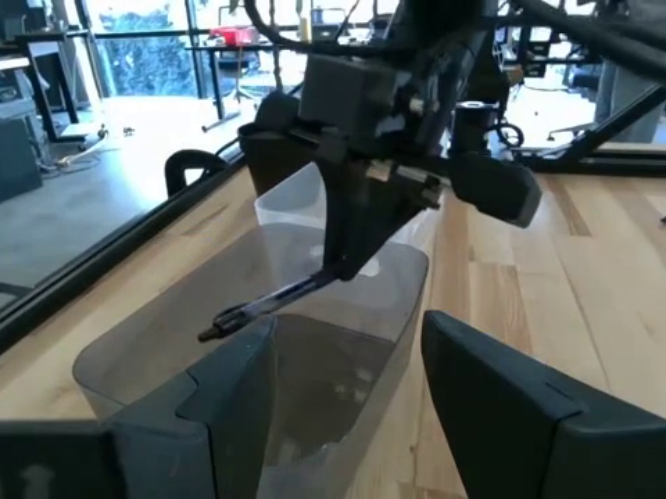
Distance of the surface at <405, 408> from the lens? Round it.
12 inches.
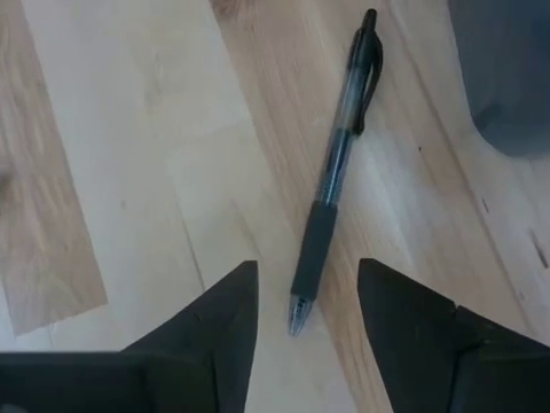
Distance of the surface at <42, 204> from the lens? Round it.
7 inches.
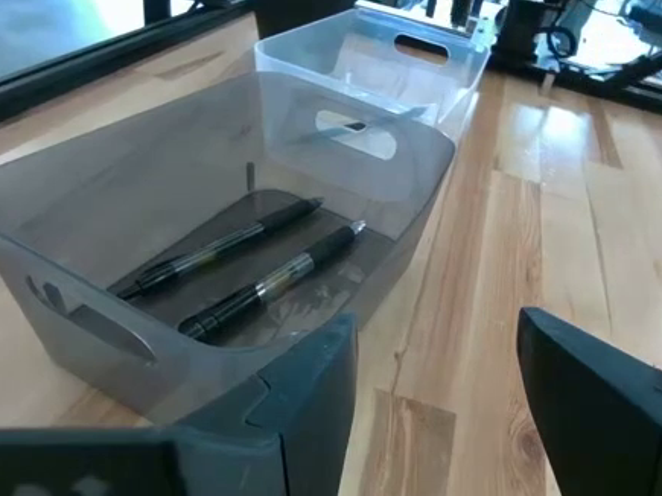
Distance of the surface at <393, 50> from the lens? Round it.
19 inches.
